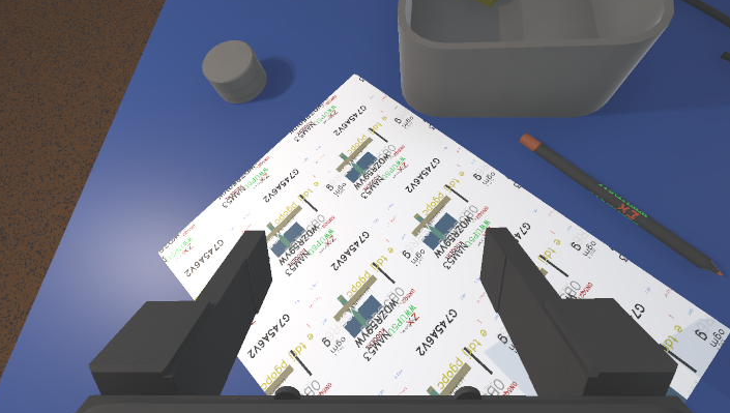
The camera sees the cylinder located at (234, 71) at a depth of 0.276 meters.
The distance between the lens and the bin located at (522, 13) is 0.292 meters.
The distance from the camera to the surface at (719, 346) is 0.193 meters.
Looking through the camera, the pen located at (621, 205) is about 0.220 meters away.
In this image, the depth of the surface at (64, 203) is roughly 1.339 meters.
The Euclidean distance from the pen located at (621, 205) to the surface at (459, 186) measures 0.100 meters.
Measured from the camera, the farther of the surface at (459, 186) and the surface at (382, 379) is the surface at (459, 186).
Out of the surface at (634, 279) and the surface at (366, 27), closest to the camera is the surface at (634, 279).
